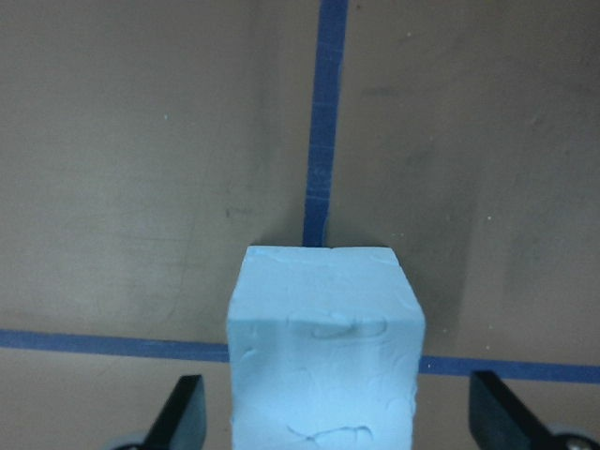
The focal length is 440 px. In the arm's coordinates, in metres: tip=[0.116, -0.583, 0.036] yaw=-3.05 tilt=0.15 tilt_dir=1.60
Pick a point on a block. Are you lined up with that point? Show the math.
Block: pixel (322, 347)
Going straight down, the gripper lands at: (334, 381)
Gap right in the picture ≈ -0.005 m
Gap up in the picture ≈ 0.028 m
Picture right, in the arm's axes = (cos(yaw), sin(yaw)) = (cos(-3.05), sin(-3.05)) = (-0.996, -0.091)
Picture up, in the arm's axes = (-sin(yaw), cos(yaw)) = (0.091, -0.996)
Move = gap right * picture right + gap up * picture up = -0.005 * (-0.996, -0.091) + 0.028 * (0.091, -0.996) = (0.008, -0.027) m
Target = tip + move = (0.116, -0.583) + (0.008, -0.027) = (0.124, -0.610) m
Length of the move = sqrt(0.008^2 + (-0.027)^2) = 0.028 m
Lined up (within 0.02 m)? 0.028 >= 0.02, so no
